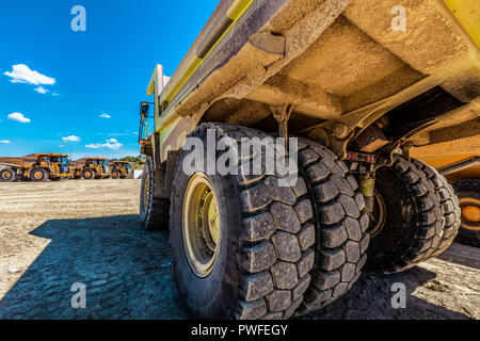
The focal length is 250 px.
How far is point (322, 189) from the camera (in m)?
2.719
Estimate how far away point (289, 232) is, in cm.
239.3
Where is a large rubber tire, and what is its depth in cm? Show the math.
Position in the image: (246, 241)
Opposite edges: (236, 126), (253, 318)
Size in the image = √((253 - 236)² + (318 - 126)²) = 193 px
Real size ≈ 181.8 cm
Depth = focal length × real size / size in the image = 250 × 181.8 / 193 = 235.5 cm
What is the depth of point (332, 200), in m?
2.717
